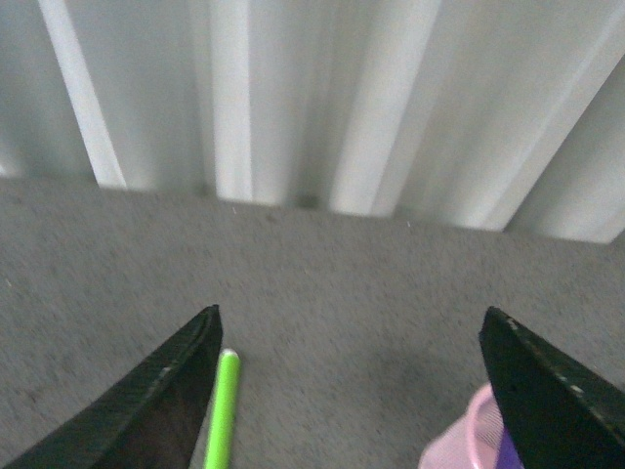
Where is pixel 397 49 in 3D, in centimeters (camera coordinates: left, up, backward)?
(-7.6, 17.0, -34.6)

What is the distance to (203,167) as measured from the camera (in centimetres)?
50.7

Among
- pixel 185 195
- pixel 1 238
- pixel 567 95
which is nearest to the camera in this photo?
pixel 567 95

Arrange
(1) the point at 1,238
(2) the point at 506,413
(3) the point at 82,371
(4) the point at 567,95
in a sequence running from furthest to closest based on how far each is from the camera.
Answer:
1. (1) the point at 1,238
2. (4) the point at 567,95
3. (3) the point at 82,371
4. (2) the point at 506,413

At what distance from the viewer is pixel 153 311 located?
1.187ft

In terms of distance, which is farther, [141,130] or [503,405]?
[141,130]

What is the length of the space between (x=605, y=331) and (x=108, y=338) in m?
0.517

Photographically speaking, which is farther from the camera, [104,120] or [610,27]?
[104,120]

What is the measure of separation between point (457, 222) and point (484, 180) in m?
0.074

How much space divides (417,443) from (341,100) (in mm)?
342

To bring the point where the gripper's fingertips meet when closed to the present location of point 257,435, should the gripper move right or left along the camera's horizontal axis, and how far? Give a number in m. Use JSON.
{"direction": "left", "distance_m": 0.051}

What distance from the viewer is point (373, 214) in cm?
50.3

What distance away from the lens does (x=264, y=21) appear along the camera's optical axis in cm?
33.9

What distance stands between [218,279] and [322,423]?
0.568ft

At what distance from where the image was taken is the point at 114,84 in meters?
0.386

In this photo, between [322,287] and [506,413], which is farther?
[322,287]

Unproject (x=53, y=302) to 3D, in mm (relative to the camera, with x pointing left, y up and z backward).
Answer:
(236, -56, -352)

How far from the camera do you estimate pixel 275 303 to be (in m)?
0.391

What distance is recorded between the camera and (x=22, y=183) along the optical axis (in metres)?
0.455

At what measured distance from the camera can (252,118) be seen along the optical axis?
1.327 ft

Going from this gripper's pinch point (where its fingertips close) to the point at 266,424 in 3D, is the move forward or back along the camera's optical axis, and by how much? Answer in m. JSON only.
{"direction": "forward", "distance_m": 0.204}

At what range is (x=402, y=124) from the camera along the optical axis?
0.399 m

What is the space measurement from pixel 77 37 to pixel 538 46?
42.1 centimetres

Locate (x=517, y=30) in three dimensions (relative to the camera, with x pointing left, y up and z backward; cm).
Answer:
(-19.5, 19.9, -36.7)

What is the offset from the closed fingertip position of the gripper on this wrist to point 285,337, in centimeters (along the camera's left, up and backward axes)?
(3.4, -6.9, -26.3)

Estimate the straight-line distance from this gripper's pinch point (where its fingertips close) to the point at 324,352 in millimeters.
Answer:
271

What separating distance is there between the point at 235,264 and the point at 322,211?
0.146m
